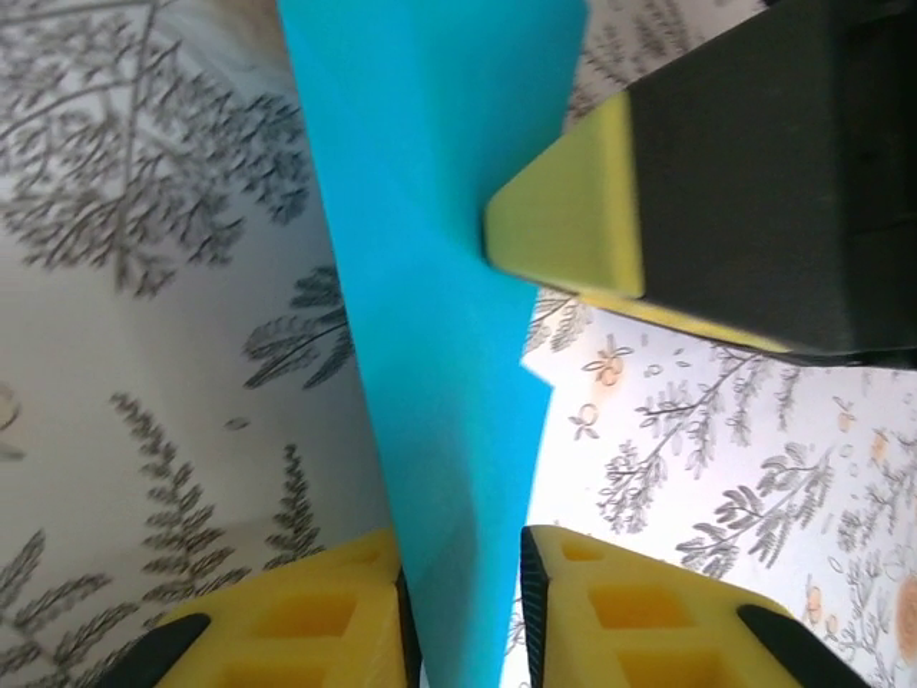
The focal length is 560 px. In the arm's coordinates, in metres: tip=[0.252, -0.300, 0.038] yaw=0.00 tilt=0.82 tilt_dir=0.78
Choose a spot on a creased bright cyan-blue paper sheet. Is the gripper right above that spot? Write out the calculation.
Creased bright cyan-blue paper sheet: at (434, 99)
Going straight down, the gripper lands at: (430, 533)
Gap right in the image ≈ 0.005 m
Gap up in the image ≈ 0.089 m
Image right, in the arm's axes = (cos(yaw), sin(yaw)) = (cos(0.00), sin(0.00)) = (1.000, 0.000)
Image up, in the arm's axes = (-sin(yaw), cos(yaw)) = (0.000, 1.000)
Move = gap right × image right + gap up × image up = 0.005 × (1.000, 0.000) + 0.089 × (0.000, 1.000) = (0.005, 0.089) m
New position = tip + move = (0.252, -0.300) + (0.005, 0.089) = (0.257, -0.211) m
Distance to move = √(0.005² + 0.089²) = 0.089 m
Lined up (within 0.02 m)? 0.089 ≥ 0.02, so no
